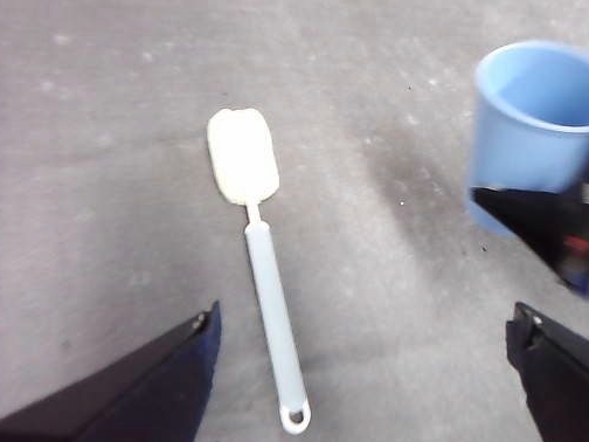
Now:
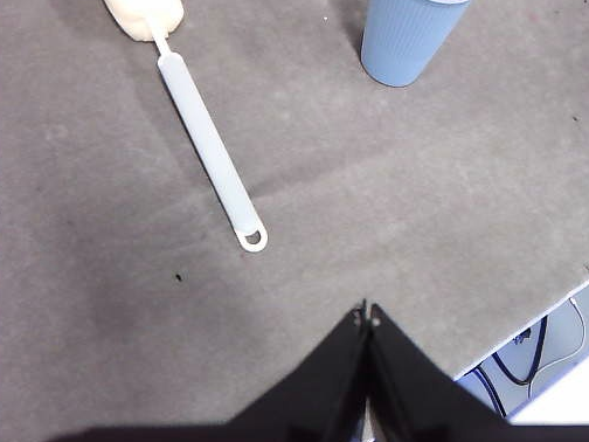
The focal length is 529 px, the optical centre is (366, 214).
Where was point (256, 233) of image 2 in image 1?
[300, 412]
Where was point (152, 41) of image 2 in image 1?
[244, 206]
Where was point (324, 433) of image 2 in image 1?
on the gripper
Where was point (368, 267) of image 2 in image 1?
out of view
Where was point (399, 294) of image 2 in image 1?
out of view
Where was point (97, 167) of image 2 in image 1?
[168, 318]
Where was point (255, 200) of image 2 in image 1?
[305, 376]
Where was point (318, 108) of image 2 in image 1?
[381, 288]
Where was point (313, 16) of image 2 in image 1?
[391, 200]
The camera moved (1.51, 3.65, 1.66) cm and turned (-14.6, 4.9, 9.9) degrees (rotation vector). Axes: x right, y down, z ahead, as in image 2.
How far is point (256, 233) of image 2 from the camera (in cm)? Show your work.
Match in image 1: (300, 412)
Lens distortion: small
With the camera's turn undone = (300, 412) rotated by (14.6, -4.9, -9.9) degrees = (281, 282)
Shift in y = 282 - 233 = 49 px
Pixels from centre = 282 - 214 = 68 px
Depth = (focal length × move down - pixels from centre × move ahead) / shift = (529 × 3.65 - 68 × 1.66) / 49 = (1930.85 - 112.88) / 49 = 1817.97 / 49 = 37.1 cm
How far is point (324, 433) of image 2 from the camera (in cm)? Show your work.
Match in image 1: it moves with the camera, so can't triangulate
Depth by eye ≈ 7.7 cm
